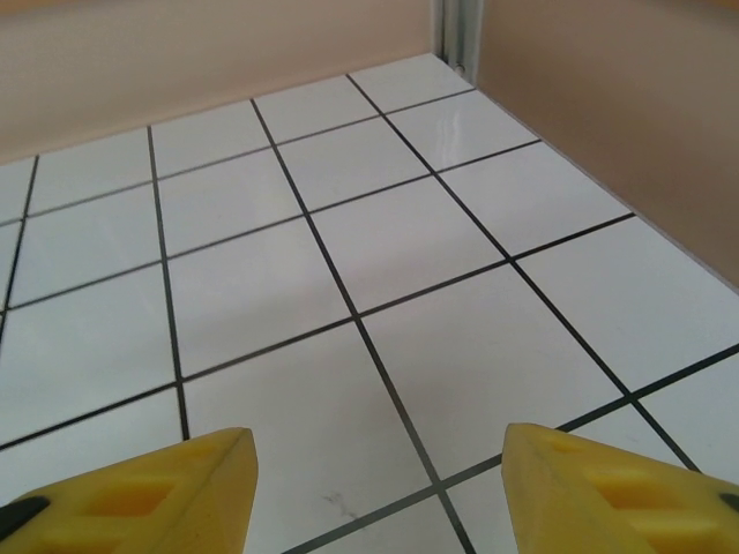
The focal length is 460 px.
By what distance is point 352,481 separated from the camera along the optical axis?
0.198 m

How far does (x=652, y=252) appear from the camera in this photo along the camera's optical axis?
271 millimetres

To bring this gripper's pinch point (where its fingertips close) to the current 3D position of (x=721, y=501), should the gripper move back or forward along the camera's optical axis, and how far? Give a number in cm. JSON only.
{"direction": "back", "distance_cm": 3.2}

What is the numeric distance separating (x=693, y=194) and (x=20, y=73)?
54.8cm

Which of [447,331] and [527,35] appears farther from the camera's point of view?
[527,35]

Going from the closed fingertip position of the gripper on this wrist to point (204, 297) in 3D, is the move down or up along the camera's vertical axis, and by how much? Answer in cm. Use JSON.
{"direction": "up", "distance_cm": 2.5}

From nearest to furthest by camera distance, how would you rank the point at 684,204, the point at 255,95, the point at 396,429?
the point at 396,429 < the point at 684,204 < the point at 255,95

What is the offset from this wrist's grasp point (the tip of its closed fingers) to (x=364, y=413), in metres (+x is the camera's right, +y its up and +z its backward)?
(-0.004, -0.029, -0.126)

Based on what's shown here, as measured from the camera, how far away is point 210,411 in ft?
0.744

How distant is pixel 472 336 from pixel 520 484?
16.3cm

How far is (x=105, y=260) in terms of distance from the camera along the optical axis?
0.309m

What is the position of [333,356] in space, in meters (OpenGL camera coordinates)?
(-0.019, -0.039, -0.242)

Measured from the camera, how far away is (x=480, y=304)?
25.7 cm

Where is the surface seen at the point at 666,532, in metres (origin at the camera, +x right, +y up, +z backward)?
(0.038, -0.032, -0.057)

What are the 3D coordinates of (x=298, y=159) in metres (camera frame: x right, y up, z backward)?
(-0.057, 0.099, -0.369)

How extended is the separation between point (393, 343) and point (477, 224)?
0.355ft

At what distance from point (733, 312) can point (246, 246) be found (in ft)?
0.937

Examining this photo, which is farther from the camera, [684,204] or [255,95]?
[255,95]

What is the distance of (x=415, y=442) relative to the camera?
0.681 feet

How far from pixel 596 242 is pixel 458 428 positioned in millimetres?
152

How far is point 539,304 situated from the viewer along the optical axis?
0.831 feet

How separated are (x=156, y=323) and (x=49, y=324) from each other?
6.9 cm

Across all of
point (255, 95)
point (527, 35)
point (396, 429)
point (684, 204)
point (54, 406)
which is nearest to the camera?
point (396, 429)

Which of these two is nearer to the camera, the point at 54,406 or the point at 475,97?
the point at 54,406

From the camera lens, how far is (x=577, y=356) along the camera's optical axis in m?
0.230

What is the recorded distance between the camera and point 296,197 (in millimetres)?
336

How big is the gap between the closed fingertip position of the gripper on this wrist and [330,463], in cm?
12.3
